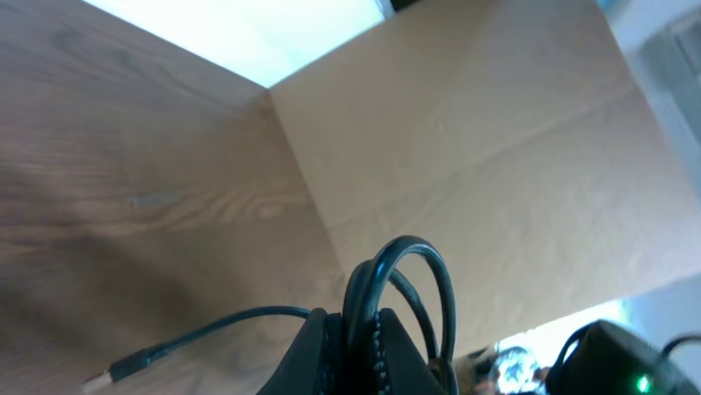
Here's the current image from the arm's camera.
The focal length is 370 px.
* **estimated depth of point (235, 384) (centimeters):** 48
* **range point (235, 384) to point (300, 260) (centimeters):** 32
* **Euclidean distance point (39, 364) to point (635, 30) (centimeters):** 351
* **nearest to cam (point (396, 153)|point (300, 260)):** point (300, 260)
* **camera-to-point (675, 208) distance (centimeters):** 76
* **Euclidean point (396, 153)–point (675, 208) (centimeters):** 60
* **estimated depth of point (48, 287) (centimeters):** 34
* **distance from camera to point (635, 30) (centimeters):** 260
